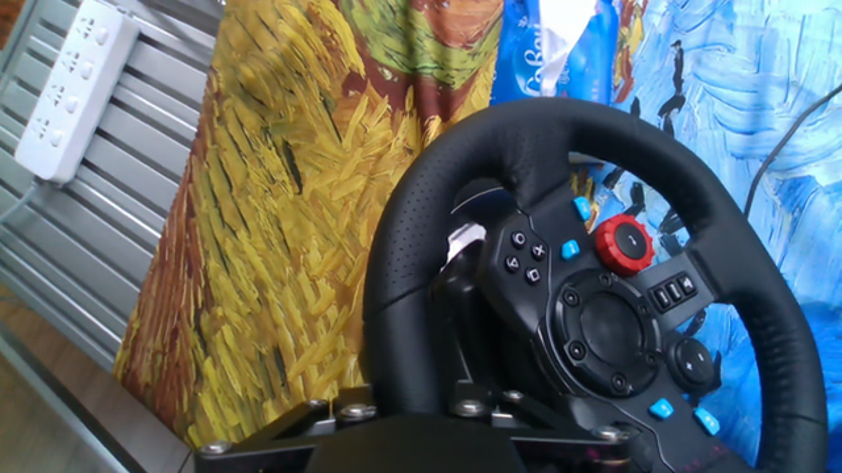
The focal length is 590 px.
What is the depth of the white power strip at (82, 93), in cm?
67.6
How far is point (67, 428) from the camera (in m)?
1.628
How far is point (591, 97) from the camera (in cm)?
43.5
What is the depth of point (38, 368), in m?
1.692
